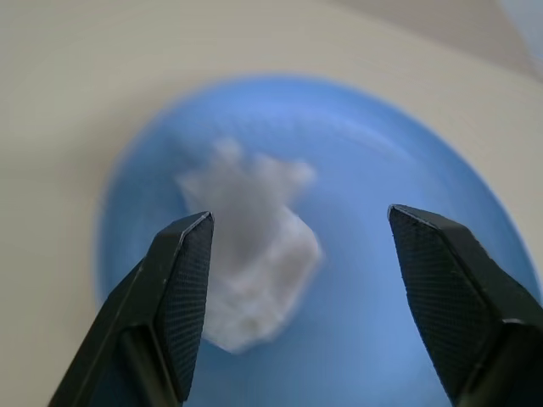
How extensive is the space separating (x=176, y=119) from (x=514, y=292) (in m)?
0.17

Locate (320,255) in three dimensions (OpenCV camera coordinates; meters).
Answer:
(0.025, 0.024, 0.159)

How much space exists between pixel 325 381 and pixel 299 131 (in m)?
0.14

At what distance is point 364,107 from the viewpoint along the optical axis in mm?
218

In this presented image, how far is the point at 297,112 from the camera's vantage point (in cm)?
20.3

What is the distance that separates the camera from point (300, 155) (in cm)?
19.7

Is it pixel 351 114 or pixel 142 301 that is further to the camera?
pixel 351 114

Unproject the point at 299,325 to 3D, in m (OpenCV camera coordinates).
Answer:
(0.013, 0.050, 0.138)

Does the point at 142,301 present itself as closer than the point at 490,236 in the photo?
Yes

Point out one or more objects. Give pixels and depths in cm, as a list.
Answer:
- white wad (250, 255): 14.7 cm

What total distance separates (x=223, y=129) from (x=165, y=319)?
0.13m

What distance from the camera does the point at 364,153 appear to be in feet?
0.70

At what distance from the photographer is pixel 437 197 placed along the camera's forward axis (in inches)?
8.23

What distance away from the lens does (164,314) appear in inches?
2.40

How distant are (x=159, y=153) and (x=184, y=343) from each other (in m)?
0.12

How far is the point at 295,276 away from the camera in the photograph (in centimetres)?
14.8

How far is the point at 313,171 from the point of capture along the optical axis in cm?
19.5
